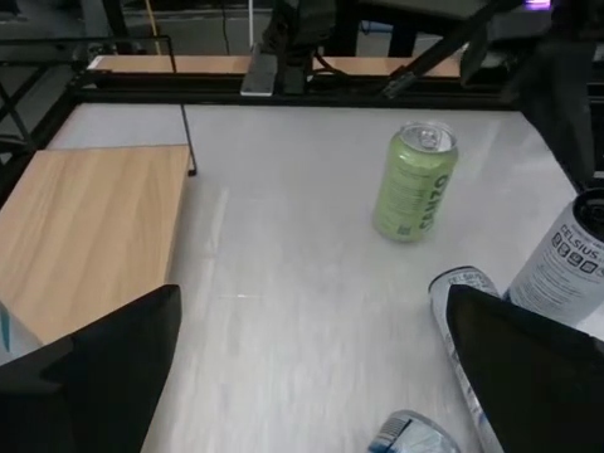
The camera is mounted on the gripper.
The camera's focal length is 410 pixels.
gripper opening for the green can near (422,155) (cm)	6.0
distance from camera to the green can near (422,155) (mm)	372
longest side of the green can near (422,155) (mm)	126
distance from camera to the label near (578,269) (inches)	10.8
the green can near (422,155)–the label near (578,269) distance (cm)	15.4
